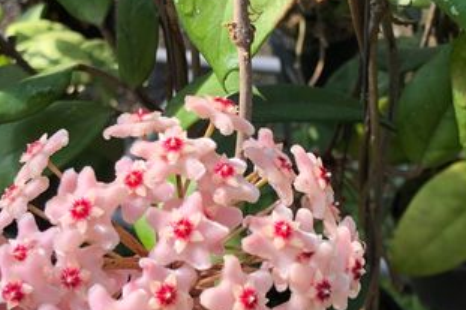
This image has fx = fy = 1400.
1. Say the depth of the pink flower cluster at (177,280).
12.5 inches.
